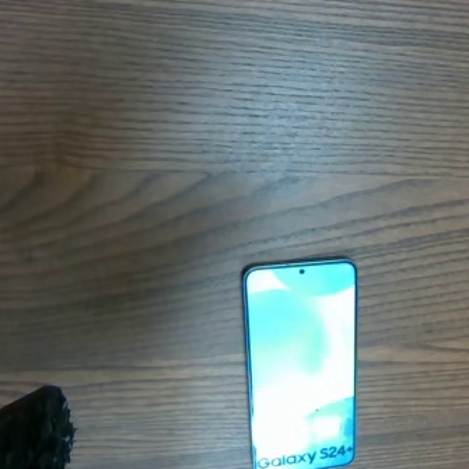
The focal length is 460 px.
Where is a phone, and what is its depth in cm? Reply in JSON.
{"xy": [298, 294], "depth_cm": 29.4}
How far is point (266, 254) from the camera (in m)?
0.293
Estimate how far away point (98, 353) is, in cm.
28.4
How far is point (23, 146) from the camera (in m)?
0.248
